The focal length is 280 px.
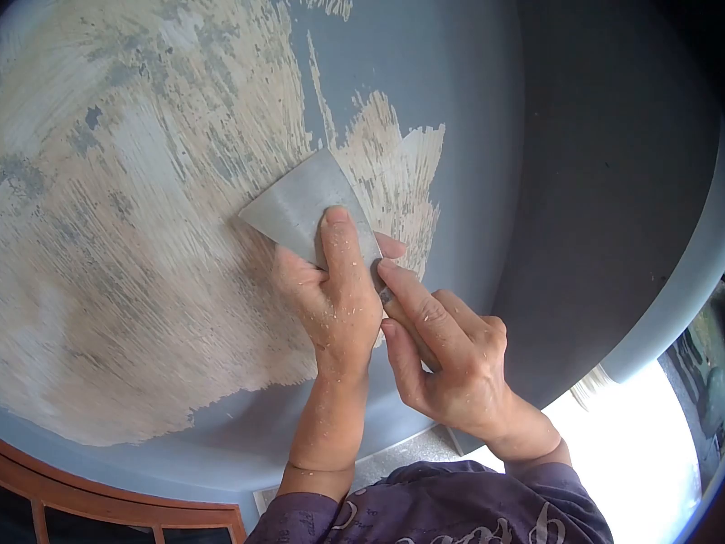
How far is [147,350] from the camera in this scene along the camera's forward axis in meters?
0.214

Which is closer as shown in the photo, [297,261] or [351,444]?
[297,261]

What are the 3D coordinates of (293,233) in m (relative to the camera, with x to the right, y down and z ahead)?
(-0.042, -0.024, 0.165)

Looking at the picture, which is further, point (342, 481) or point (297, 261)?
point (342, 481)

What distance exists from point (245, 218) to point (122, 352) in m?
0.214

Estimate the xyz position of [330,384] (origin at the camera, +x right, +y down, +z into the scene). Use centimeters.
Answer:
(-2.2, 8.2, 19.0)

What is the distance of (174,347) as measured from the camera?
229 millimetres

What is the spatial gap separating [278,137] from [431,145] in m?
0.123

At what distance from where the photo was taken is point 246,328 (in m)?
0.254

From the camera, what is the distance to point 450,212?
0.268 metres

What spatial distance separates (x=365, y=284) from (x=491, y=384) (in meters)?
0.102

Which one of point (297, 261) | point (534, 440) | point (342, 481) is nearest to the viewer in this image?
point (297, 261)

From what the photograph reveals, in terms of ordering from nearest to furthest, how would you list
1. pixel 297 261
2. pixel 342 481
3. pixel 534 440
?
pixel 297 261
pixel 534 440
pixel 342 481

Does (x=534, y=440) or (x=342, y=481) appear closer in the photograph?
(x=534, y=440)

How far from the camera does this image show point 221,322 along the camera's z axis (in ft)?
0.773

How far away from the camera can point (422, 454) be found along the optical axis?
1.056m

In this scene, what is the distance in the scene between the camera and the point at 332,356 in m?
0.173

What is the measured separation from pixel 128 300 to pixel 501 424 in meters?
0.326

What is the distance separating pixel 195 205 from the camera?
0.525 feet

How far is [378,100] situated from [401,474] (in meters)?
0.516

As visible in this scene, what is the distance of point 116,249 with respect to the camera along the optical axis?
0.480 ft

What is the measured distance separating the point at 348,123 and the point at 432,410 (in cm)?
19.7

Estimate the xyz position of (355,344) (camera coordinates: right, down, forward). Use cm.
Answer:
(-0.4, 4.4, 16.4)
